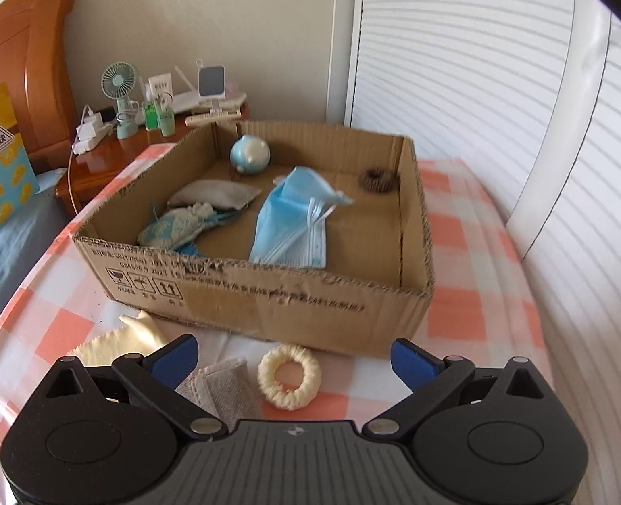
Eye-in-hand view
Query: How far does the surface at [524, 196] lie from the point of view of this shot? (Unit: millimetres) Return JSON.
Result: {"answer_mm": 301}
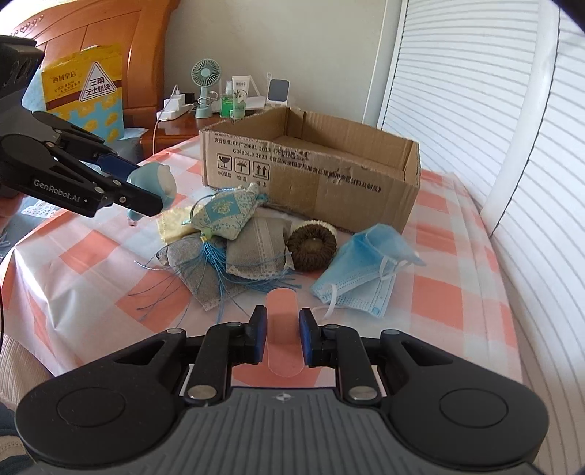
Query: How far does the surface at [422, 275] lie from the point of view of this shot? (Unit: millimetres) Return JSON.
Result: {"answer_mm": 249}
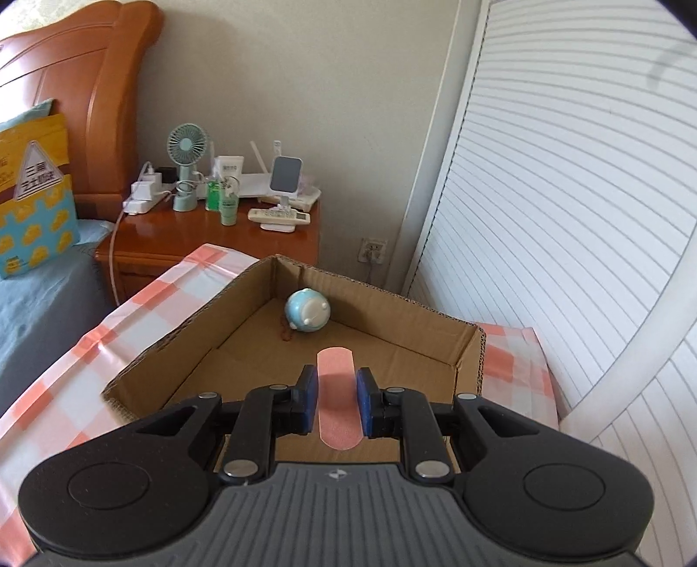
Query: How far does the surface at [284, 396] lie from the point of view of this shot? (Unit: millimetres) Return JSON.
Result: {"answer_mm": 105}
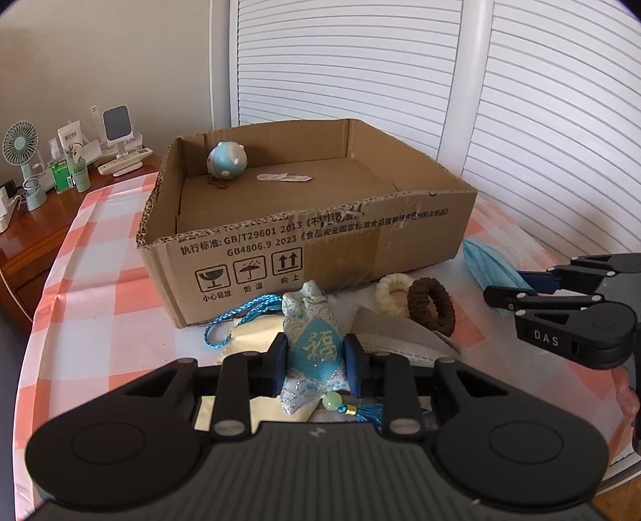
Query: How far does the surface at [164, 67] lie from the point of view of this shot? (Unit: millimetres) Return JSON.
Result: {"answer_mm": 659}
